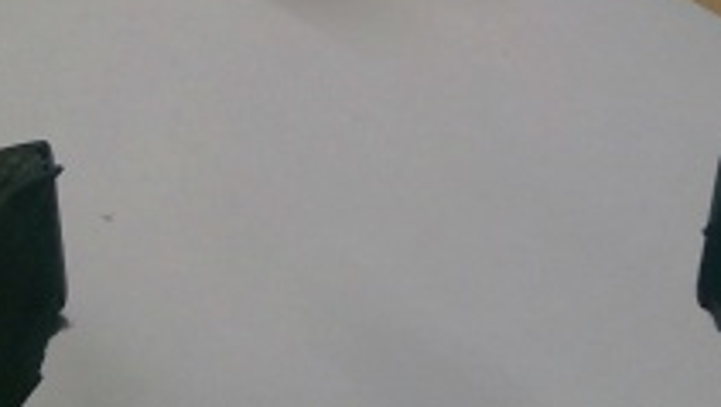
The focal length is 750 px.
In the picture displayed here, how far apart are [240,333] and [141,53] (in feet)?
0.349

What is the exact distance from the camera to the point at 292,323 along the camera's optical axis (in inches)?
7.04

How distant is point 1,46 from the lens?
213 millimetres

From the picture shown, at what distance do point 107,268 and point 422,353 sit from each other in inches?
3.04

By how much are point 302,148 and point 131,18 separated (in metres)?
0.077

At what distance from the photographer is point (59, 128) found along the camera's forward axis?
19.8cm

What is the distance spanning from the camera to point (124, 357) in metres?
0.159

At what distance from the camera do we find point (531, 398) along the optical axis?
0.610 ft

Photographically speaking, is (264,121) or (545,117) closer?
(264,121)

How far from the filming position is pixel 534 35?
0.319 metres

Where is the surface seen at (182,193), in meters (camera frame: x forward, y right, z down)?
(0.196, -0.047, -0.003)

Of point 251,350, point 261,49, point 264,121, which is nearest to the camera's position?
point 251,350

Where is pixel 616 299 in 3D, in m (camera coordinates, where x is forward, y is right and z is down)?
(0.220, 0.073, 0.027)

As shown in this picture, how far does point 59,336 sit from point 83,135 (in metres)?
0.064

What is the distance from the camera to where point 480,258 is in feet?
0.701

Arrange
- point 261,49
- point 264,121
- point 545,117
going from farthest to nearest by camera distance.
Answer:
point 545,117 > point 261,49 > point 264,121

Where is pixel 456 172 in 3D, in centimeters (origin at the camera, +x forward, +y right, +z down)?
(23.8, 3.0, -1.0)

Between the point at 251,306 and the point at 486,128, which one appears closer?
the point at 251,306

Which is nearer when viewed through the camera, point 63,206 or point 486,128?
point 63,206

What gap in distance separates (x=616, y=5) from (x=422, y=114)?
0.562 feet

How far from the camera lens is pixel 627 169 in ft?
0.881

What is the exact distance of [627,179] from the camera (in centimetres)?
26.4

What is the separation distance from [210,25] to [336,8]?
0.187ft
